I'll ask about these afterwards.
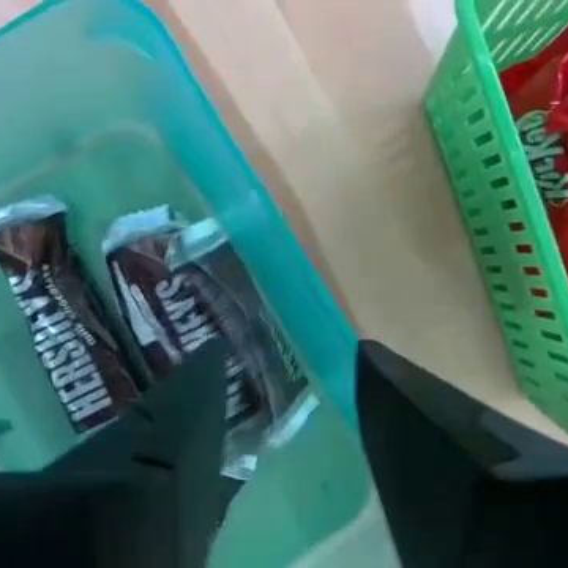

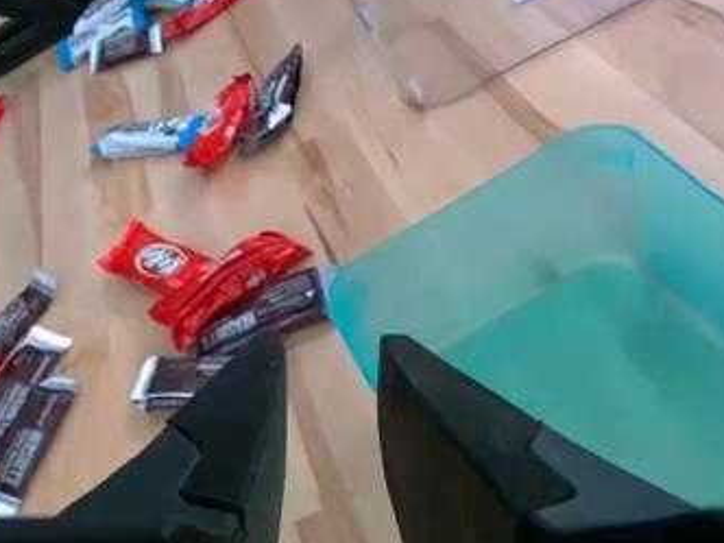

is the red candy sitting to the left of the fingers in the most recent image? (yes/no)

Yes.

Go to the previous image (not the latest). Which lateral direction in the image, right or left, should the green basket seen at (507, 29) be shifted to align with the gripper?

Left.

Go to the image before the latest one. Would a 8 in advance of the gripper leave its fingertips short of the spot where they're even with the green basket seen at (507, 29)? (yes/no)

No.

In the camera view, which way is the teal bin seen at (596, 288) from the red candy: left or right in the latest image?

Right.

